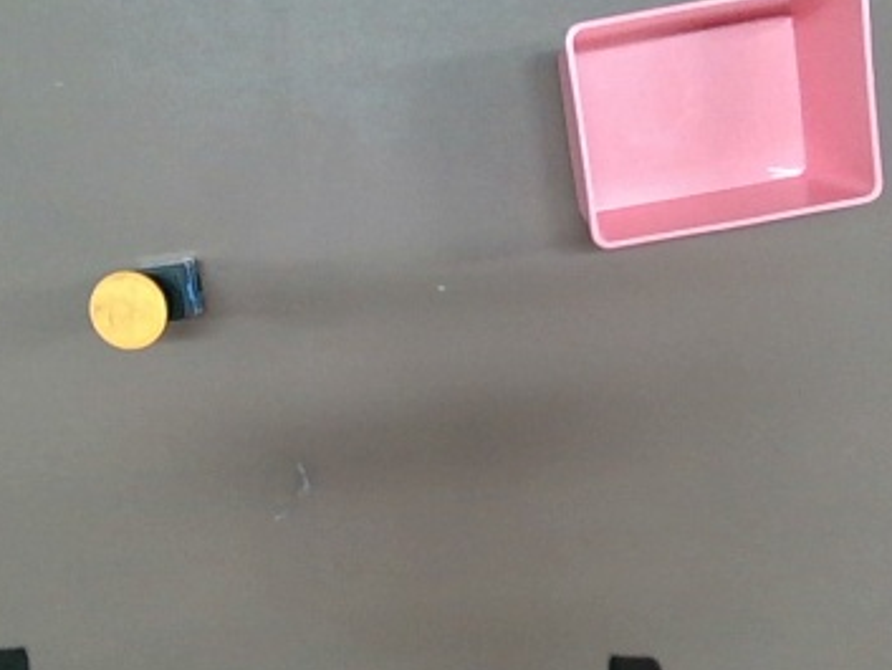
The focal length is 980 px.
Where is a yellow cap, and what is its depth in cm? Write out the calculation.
Location: (125, 302)
Endpoints: (89, 309), (165, 309)
Apparent size = 165 - 89 = 76 px
Actual size ≈ 3.7 cm
Distance = focal length · actual size / apparent size = 980 · 3.7 / 76 = 47.7 cm
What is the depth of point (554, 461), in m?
0.578
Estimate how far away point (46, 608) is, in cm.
59.5
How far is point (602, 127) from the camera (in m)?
0.535
